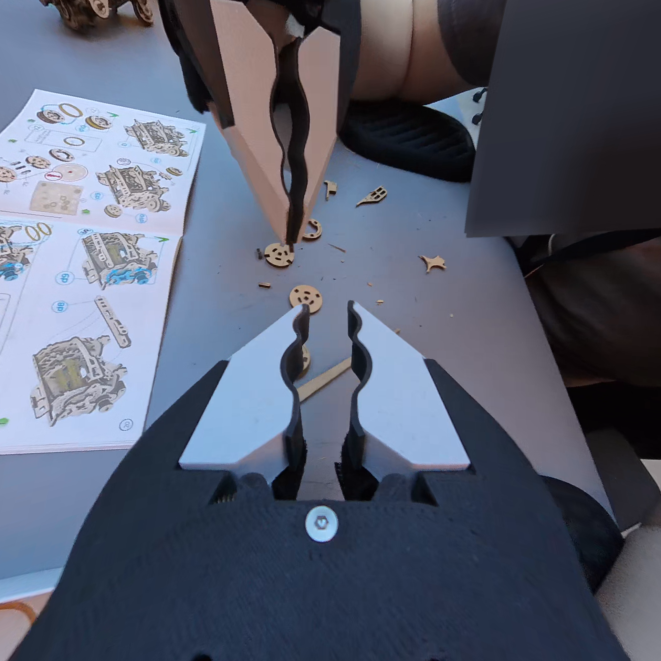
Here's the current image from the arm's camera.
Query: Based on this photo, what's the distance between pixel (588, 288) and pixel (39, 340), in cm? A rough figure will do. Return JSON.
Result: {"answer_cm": 41}
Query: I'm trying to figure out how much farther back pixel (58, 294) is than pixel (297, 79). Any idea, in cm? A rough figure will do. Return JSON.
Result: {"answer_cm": 4}
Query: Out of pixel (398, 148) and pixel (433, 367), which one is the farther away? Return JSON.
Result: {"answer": "pixel (398, 148)"}
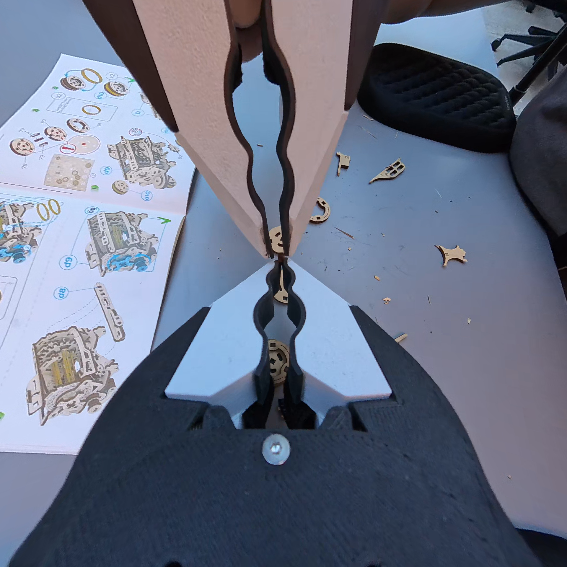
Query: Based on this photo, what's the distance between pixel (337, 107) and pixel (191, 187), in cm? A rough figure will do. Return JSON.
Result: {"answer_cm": 14}
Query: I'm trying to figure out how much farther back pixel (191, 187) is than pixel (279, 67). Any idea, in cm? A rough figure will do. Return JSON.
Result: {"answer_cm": 11}
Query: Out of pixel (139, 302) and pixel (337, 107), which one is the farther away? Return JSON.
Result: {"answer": "pixel (139, 302)"}
